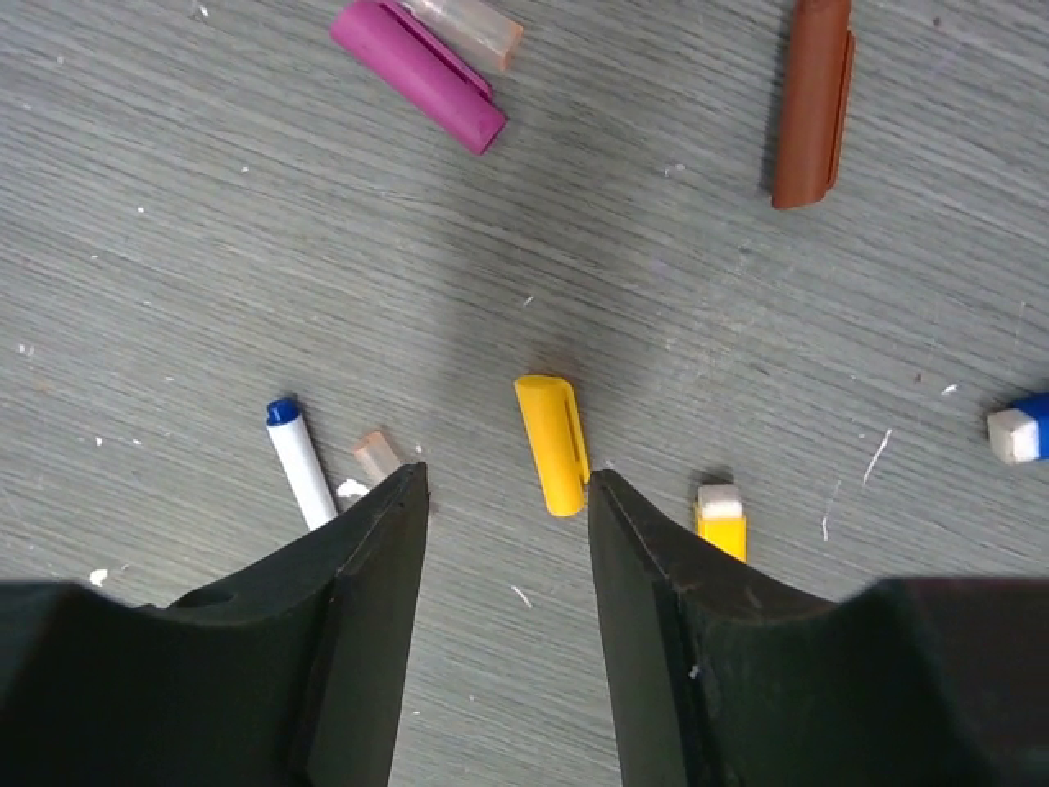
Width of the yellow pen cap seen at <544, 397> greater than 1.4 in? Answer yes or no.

no

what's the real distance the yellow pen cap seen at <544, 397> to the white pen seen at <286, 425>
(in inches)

About 3 in apart.

